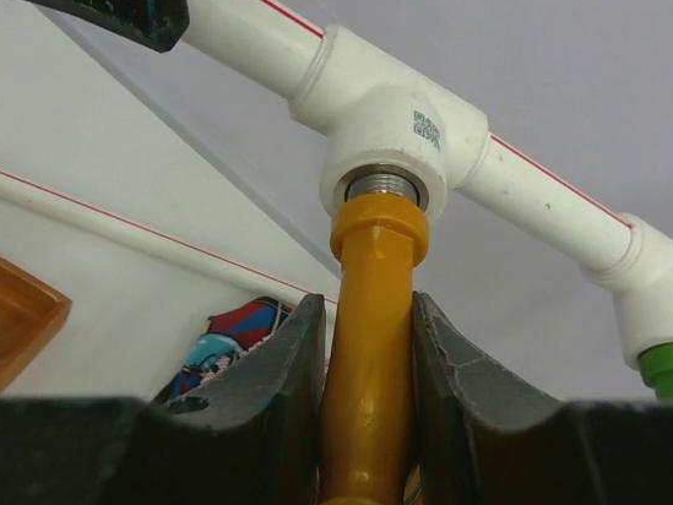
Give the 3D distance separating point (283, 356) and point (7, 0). ~72.5 centimetres
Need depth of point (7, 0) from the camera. ~63.6 centimetres
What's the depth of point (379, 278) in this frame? ~12.7 centimetres
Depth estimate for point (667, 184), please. ~45.8 centimetres
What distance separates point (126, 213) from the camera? ~55.3 centimetres
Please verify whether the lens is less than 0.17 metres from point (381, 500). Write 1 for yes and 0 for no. 1
